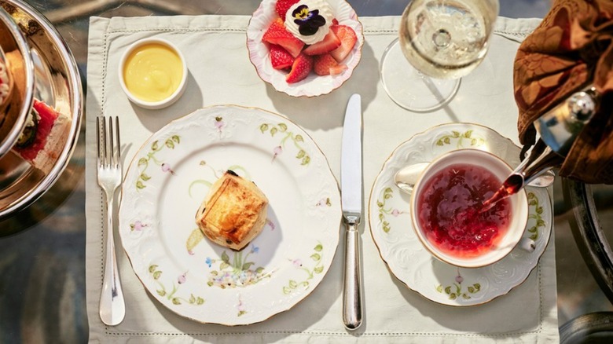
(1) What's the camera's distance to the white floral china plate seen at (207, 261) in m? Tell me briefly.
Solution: It's 0.748 m away.
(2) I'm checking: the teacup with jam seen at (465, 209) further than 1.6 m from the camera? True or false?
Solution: False
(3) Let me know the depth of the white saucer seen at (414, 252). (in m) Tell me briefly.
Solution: Depth: 0.745 m.
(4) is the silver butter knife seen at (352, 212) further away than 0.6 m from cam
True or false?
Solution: True
